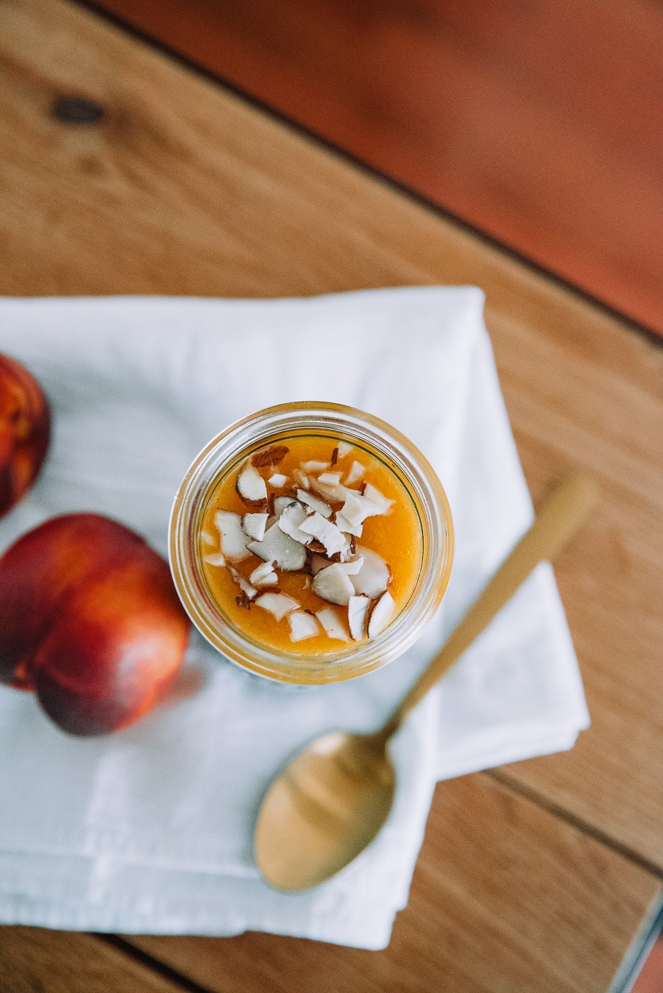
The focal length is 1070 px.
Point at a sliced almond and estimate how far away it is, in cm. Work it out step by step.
Location: (279, 549)
Opposite edges: (249, 541), (305, 562)
Size in the image = sqrt((305 - 249)^2 + (562 - 541)^2) = 60 px
Actual size: about 1.8 cm
Distance = focal length * actual size / size in the image = 1070 * 1.8 / 60 = 32.1 cm
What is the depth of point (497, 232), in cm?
39.4
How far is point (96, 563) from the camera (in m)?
0.349
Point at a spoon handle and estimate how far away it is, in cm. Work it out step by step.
Location: (507, 582)
Opposite edges: (380, 739), (589, 479)
Size in the image = sqrt((589 - 380)^2 + (739 - 479)^2) = 334 px
Actual size: about 11.2 cm
Distance = focal length * actual size / size in the image = 1070 * 11.2 / 334 = 35.9 cm
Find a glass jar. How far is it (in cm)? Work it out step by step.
Location: (334, 431)
Opposite edges: (171, 513), (449, 564)
Size in the image = sqrt((449 - 171)^2 + (564 - 513)^2) = 283 px
Actual size: about 9.0 cm
Distance = focal length * actual size / size in the image = 1070 * 9.0 / 283 = 34.0 cm
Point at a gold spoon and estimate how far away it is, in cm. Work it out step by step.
Location: (360, 762)
Opposite edges: (268, 881), (586, 479)
Size in the image = sqrt((586 - 268)^2 + (881 - 479)^2) = 513 px
Actual size: about 17.4 cm
Distance = focal length * actual size / size in the image = 1070 * 17.4 / 513 = 36.3 cm
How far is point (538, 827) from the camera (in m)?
0.373
